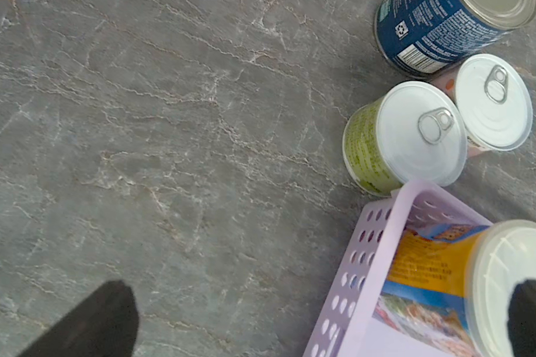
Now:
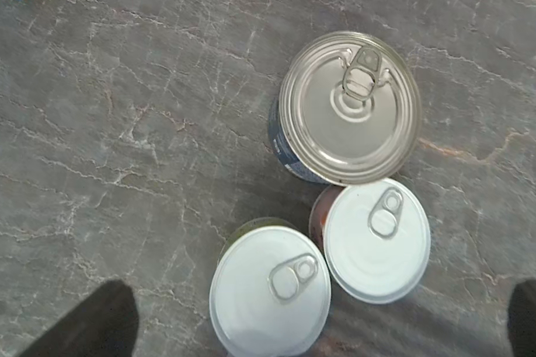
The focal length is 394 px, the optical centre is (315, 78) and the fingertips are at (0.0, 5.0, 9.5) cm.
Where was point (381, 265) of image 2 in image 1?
[498, 123]
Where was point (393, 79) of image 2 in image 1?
out of view
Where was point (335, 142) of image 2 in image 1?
out of view
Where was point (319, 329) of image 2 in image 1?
[461, 167]
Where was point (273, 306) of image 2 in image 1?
[422, 147]
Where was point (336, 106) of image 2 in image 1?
out of view
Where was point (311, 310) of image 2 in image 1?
[453, 150]
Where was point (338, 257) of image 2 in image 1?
[466, 113]
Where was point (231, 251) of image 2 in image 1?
[384, 102]
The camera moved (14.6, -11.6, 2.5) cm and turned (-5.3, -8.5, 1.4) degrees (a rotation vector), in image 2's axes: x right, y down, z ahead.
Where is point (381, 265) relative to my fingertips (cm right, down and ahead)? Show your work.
In image 1: (498, 123)
Lens distortion: small
Without the rotation = (498, 123) rotated by (5.3, 8.5, -1.4) degrees = (574, 83)
Shift in x = 574 − 381 = 193 px
Pixels from centre = 574 − 315 = 259 px
Depth = (focal length × move right − pixels from centre × move ahead) ÷ shift = (394 × 14.6 − 259 × 2.5) ÷ 193 = (5752.4 − 647.5) ÷ 193 = 5104.9 ÷ 193 = 26.5 cm
Right of the camera ≈ 4.4 cm
Down from the camera ≈ 11.7 cm
From the fingertips = (right, down, depth) − fingertips = (4.4, 11.7, 26.5) − (0.0, 5.0, 9.5) = (4.4, 6.7, 17.0) cm
Would closing now pinch that exact spot? no
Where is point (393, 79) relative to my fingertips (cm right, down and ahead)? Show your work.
In image 1: out of view, so can't triangulate
Depth by eye ≈ 24.0 cm
Right of the camera = (x − centre x) × depth ÷ focal length = (393 − 315) × 24.0 ÷ 394 = 4.8 cm
Down from the camera = (y − centre y) × depth ÷ focal length = (79 − 78) × 24.0 ÷ 394 = 0.1 cm
From the fingertips = (right, down, depth) − fingertips = (4.8, 0.1, 24.0) − (0.0, 5.0, 9.5) = (4.8, -4.9, 14.5) cm
Would closing now pinch that exact spot? no
